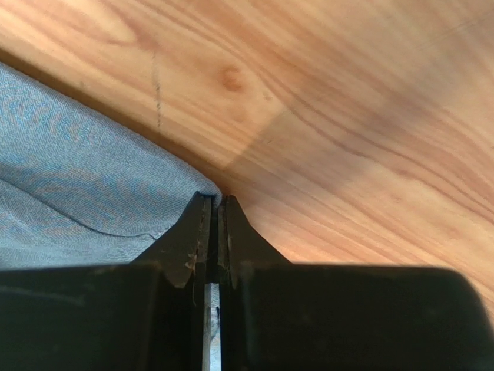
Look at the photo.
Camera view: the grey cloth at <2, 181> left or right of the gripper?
Left.
